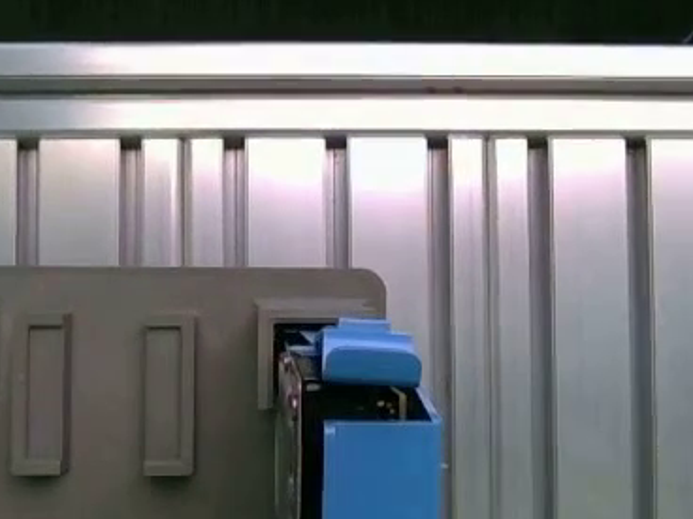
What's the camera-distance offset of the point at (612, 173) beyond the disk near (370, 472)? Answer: 0.174 m
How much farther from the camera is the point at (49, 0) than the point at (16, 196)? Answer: 0.771 m
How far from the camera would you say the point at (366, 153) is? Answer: 0.292 m
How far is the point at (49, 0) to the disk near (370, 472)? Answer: 1.096 m
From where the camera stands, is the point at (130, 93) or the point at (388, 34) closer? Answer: the point at (130, 93)
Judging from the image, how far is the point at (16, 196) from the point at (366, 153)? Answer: 0.136 m
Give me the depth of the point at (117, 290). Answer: 0.272 m
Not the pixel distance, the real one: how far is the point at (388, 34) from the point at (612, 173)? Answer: 0.847 m
